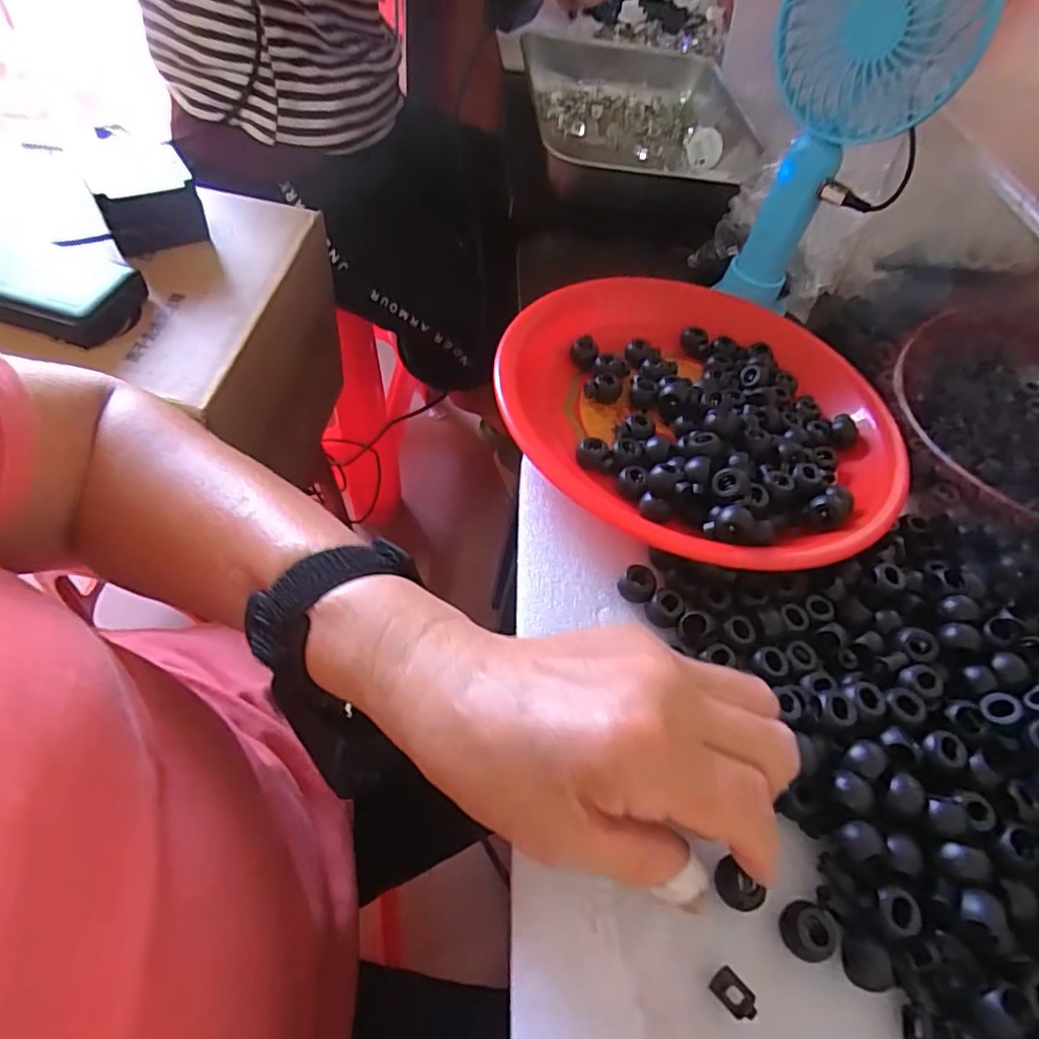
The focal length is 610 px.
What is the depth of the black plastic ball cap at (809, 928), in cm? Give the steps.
Edge pixels: (809, 901), (809, 963)
Actual span ≈ 2.2 cm
Span in the image = 963 - 901 = 62 px
Distance from the camera = focal length × actual span / span in the image = 610 × 2.2 / 62 = 21.6 cm
